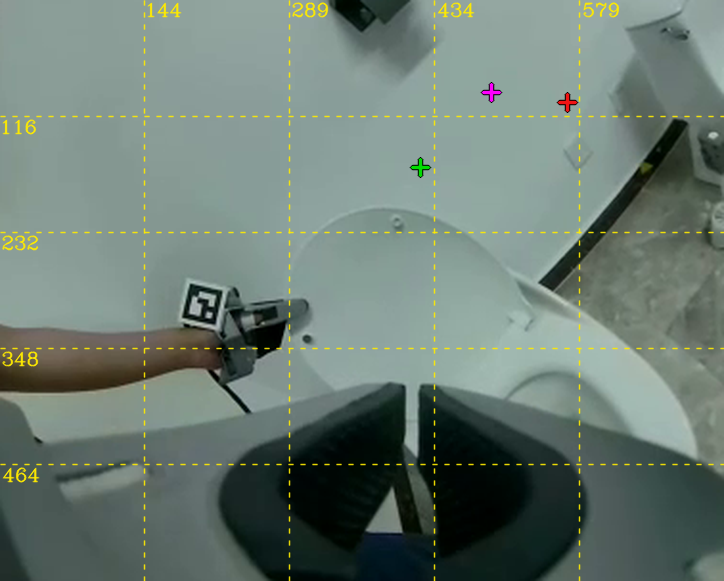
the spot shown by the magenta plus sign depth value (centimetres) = 57
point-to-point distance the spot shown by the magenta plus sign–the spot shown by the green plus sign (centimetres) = 27
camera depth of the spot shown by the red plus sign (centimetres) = 57
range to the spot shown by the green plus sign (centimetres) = 67
